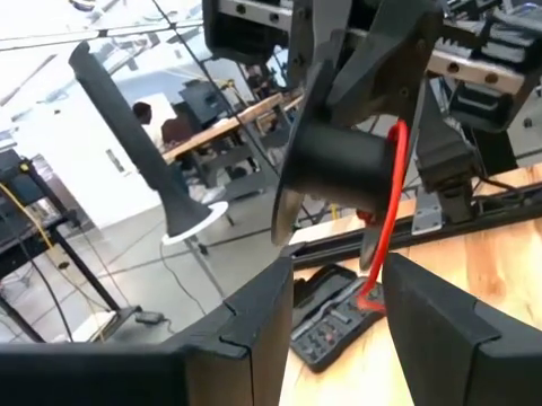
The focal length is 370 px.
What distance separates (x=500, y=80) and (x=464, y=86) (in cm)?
1.9

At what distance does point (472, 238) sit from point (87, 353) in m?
0.60

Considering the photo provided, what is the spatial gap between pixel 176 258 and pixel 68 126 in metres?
2.46

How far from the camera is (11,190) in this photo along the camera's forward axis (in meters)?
2.38

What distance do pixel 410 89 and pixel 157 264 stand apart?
4.05m

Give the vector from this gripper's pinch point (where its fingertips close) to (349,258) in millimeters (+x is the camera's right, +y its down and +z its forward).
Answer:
(124, 83, 559)

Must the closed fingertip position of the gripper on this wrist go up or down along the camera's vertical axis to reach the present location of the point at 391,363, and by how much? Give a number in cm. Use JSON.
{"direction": "down", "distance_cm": 17.1}

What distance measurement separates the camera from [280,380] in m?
0.08

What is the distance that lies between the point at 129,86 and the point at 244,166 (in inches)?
65.74

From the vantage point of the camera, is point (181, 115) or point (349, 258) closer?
point (349, 258)

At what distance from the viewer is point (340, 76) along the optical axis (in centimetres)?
15.2

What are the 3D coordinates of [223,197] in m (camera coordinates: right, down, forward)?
(-0.436, -0.046, 3.483)

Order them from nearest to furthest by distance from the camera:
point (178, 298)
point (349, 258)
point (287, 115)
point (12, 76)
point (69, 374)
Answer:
point (69, 374), point (349, 258), point (178, 298), point (287, 115), point (12, 76)

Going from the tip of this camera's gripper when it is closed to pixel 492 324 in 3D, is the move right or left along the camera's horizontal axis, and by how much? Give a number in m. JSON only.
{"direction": "right", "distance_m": 0.016}

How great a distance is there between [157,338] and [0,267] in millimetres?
1042

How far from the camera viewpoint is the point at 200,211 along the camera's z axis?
200.7 cm

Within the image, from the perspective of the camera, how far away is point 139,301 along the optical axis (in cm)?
325.3

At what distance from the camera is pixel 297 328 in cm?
53.5

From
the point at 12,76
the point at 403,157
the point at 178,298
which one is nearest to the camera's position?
the point at 403,157

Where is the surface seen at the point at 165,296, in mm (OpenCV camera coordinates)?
(-855, 764, 3092)

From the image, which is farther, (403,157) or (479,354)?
(403,157)

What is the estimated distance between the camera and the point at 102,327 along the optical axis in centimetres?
264.2

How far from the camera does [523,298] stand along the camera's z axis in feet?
1.30

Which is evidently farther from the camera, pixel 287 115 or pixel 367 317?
pixel 287 115

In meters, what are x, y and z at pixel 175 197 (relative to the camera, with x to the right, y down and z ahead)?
(-0.489, -0.026, 1.964)

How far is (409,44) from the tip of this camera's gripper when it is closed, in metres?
0.12

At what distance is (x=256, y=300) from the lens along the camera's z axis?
0.239 feet
